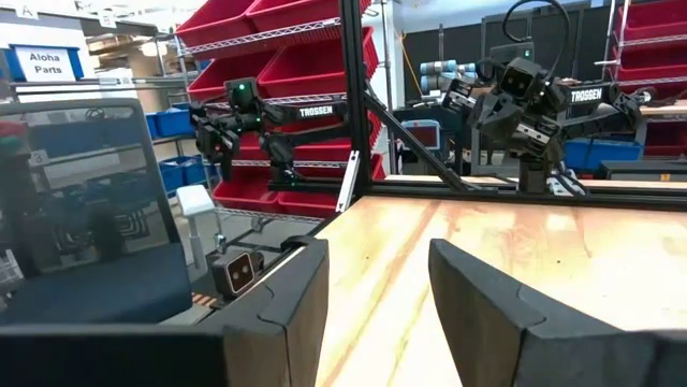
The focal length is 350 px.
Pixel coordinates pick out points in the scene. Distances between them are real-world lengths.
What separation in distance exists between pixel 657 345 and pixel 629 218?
0.698 meters

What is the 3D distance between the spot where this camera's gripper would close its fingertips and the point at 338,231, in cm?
53.0

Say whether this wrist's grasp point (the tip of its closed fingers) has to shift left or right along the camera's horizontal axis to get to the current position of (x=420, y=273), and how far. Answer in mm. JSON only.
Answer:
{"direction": "right", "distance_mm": 91}

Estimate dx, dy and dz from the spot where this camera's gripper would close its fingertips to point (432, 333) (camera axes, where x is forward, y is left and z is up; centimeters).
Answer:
(24.7, -7.9, -12.4)

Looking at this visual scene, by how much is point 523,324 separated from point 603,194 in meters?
0.755

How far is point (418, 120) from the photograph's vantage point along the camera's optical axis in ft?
8.871

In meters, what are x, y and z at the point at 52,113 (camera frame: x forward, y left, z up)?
(1.085, 0.928, 0.260)

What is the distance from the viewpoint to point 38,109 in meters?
1.067

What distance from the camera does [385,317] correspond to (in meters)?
0.390

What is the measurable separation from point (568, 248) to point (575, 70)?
4.083 m

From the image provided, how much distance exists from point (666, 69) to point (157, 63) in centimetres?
476.9

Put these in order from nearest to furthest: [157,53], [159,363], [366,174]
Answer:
[159,363] → [366,174] → [157,53]

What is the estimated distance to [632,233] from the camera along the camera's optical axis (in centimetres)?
52.2

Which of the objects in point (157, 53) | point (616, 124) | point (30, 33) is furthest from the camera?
point (157, 53)

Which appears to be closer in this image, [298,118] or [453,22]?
[298,118]

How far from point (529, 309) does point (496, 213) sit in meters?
0.635

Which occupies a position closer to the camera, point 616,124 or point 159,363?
point 159,363

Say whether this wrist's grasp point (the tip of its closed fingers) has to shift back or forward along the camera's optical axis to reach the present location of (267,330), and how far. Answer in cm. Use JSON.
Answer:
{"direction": "back", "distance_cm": 5.4}

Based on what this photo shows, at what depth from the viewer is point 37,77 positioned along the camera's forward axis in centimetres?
247.9

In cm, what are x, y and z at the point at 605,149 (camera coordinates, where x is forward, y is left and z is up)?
(249.5, -189.4, 33.2)

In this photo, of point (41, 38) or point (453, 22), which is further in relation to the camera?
point (453, 22)

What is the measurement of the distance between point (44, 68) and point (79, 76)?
25.0cm

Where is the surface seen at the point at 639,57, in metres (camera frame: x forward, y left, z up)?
(2.996, -2.565, 1.205)

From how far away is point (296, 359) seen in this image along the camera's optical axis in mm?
70

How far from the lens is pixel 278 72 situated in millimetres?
1882

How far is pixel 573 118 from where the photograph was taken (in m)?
0.604

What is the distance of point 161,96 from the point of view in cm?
360.0
